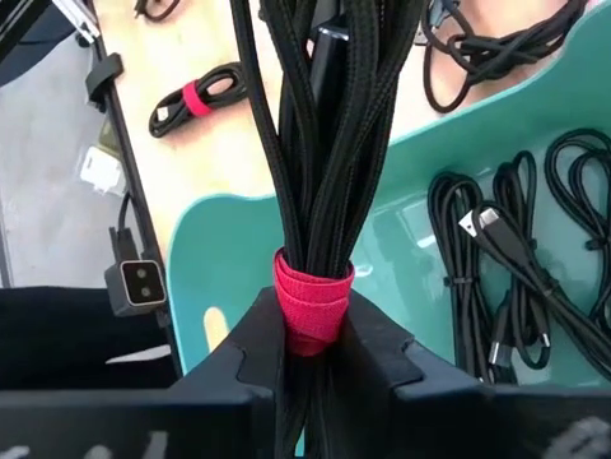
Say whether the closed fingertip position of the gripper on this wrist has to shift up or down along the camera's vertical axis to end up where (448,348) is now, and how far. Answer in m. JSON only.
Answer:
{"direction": "down", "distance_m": 0.061}

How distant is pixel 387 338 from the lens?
0.076 meters

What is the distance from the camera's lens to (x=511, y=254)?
24.2 centimetres

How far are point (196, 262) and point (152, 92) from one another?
25.4 cm

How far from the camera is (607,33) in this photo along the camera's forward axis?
180mm

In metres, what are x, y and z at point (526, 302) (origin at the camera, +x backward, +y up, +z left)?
(-0.248, -0.042, -0.127)

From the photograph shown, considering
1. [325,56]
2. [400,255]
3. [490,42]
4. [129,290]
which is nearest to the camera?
[325,56]

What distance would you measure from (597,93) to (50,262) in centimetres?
200.6

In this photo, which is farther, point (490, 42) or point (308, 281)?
point (490, 42)

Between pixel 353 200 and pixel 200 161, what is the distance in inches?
12.99

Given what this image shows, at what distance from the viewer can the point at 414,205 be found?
30.0cm

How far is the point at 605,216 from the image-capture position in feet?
0.826

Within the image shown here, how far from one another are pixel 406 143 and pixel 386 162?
24mm

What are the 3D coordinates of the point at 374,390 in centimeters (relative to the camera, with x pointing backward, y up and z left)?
(-6.9, -2.7, -1.1)

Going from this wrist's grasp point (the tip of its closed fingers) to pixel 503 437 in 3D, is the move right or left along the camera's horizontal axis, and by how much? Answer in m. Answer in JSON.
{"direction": "right", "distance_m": 0.018}

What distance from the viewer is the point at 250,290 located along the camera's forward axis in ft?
0.986

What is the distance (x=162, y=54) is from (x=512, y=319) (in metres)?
0.402

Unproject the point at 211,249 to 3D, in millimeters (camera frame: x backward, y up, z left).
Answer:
(-269, -13, 63)

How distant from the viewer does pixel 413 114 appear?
0.305 m

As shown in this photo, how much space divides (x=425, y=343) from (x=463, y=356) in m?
0.034

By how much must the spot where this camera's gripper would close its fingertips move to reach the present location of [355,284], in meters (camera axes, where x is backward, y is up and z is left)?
(-0.205, -0.023, -0.037)

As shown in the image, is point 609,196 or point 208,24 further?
point 208,24

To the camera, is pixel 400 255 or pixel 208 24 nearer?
pixel 400 255

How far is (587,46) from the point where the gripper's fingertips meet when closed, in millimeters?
172

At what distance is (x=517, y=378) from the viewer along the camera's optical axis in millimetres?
253

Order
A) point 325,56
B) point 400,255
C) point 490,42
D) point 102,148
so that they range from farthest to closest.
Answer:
point 102,148, point 400,255, point 490,42, point 325,56

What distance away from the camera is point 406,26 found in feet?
0.241
